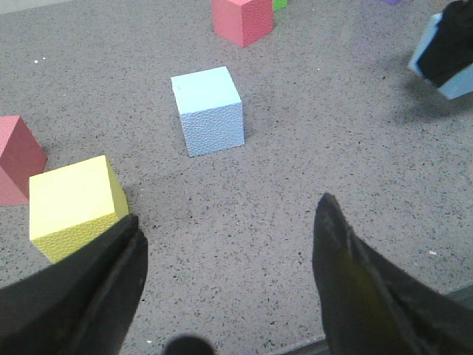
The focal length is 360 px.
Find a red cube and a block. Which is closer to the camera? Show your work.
Red cube: pixel (242, 21), depth ≈ 47.8 cm
Block: pixel (24, 159), depth ≈ 34.4 cm
Comparison: 34.4 < 47.8
Closer to the camera: block
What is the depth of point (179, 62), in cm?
49.2
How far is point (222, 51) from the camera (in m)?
0.503
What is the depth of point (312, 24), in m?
0.533
